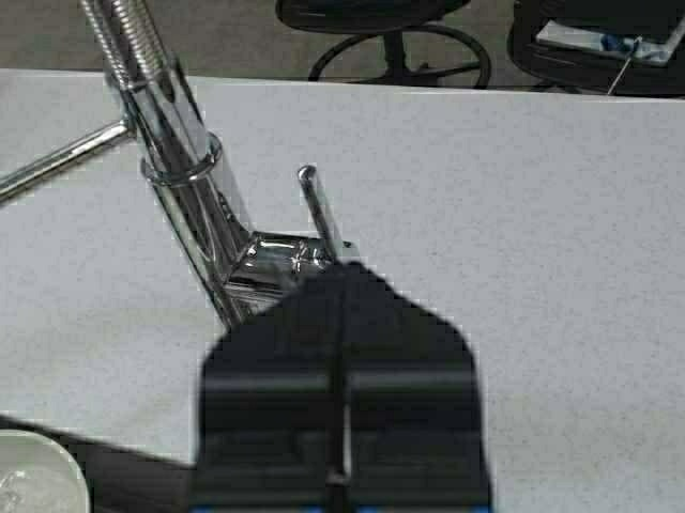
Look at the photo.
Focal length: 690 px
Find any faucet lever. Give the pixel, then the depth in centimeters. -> (319, 207), 30.6 cm
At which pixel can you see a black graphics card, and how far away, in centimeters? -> No black graphics card in view.
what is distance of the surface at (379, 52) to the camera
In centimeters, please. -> 219.8
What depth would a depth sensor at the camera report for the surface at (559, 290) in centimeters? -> 55.2
